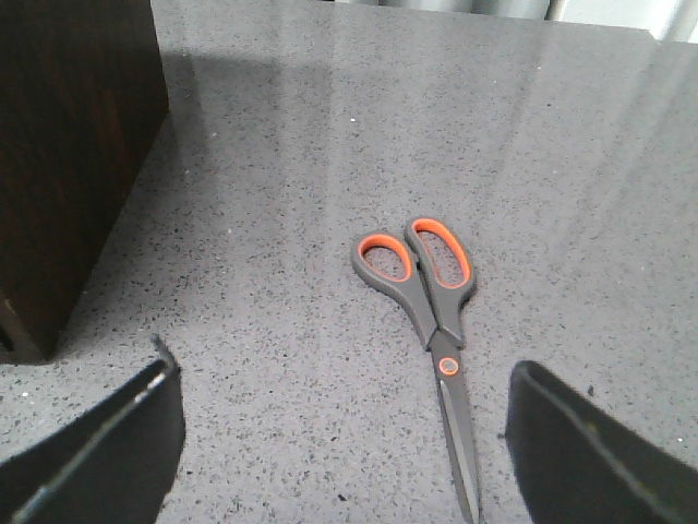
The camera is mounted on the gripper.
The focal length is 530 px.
the scissors side relative to gripper (left/right) = Right
camera-to-scissors distance = 0.33 m
